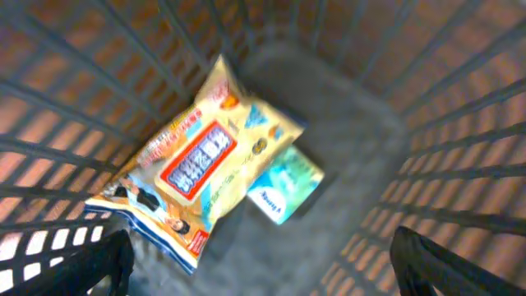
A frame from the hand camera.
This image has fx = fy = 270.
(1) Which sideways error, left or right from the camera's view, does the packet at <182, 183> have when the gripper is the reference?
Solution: left
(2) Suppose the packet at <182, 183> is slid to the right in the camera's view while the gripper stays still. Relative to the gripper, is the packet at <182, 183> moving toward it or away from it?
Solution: toward it
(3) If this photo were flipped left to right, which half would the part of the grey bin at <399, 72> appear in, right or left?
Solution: left
